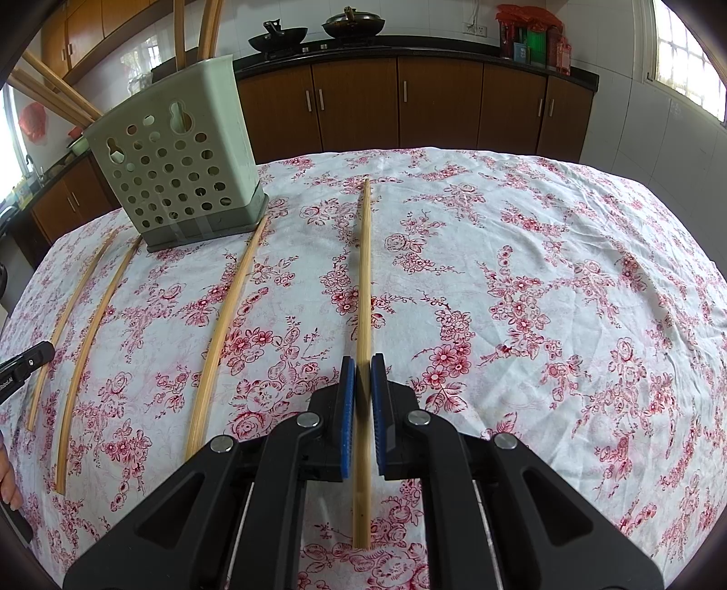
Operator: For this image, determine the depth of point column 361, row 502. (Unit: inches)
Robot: In this image, the depth of point column 361, row 502 is roughly 3.6 inches.
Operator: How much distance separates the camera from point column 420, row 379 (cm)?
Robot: From the viewpoint of this photo, point column 420, row 379 is 12.8 centimetres away.
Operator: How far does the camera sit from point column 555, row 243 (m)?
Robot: In this image, the depth of point column 555, row 243 is roughly 0.190 metres.
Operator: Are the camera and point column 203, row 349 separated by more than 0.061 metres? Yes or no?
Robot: Yes
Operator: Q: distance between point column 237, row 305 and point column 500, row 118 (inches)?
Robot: From point column 237, row 305 to point column 500, row 118 it is 60.6 inches.
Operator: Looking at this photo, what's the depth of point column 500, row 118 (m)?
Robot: The distance from the camera to point column 500, row 118 is 1.116 metres.
